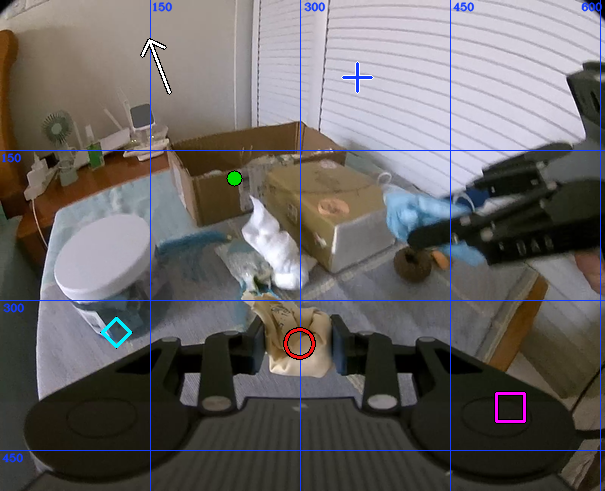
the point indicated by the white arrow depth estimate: 0.622 m
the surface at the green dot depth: 0.311 m
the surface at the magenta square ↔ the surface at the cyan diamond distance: 0.261 m
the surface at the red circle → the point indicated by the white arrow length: 1.017 m
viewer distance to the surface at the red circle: 0.135 m
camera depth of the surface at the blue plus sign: 0.471 m
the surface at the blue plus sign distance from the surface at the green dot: 0.362 m
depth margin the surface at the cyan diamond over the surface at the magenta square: 0.152 m
